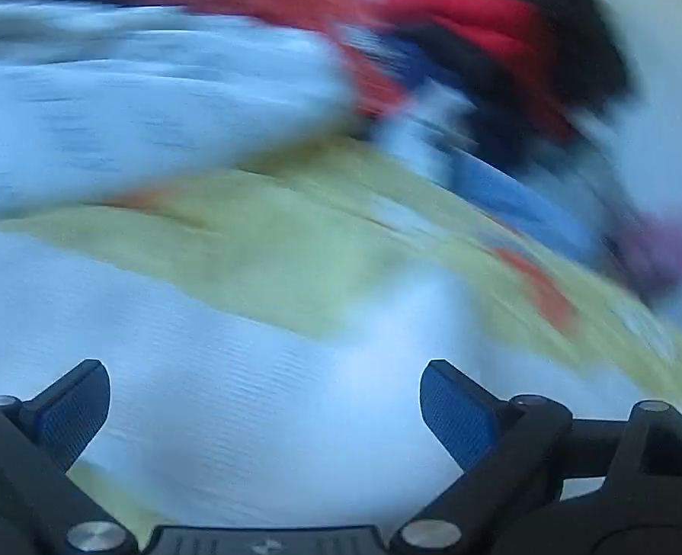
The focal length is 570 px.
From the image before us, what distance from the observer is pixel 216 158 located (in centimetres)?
39.4

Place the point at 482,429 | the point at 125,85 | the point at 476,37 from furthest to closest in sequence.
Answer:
the point at 476,37 > the point at 125,85 > the point at 482,429

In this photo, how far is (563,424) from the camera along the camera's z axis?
9.2 centimetres

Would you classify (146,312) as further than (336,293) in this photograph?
No

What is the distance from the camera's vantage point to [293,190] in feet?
1.35

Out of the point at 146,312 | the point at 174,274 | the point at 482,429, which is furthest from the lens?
the point at 174,274

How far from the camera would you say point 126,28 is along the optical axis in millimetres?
442

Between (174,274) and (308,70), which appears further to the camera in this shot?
(308,70)

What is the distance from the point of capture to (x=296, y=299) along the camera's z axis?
0.34m

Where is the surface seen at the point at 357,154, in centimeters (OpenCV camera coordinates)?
(1.8, -12.4, 57.1)

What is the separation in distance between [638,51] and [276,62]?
200.3cm

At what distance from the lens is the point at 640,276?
1.84m

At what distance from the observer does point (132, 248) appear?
306mm

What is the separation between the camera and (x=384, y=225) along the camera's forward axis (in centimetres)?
47.1

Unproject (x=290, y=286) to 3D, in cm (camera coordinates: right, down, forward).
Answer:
(-3.0, 0.5, 34.6)

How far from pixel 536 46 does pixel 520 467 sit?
1.71 meters

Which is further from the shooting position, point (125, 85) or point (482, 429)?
point (125, 85)

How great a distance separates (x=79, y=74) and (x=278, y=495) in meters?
0.29

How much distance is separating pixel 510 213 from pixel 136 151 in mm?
597

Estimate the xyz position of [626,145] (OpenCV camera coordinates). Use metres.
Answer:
(1.163, -0.500, 2.051)

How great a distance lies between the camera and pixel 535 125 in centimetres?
166.4

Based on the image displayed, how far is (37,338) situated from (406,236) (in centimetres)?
31.3

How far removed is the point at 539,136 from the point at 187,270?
163.1cm
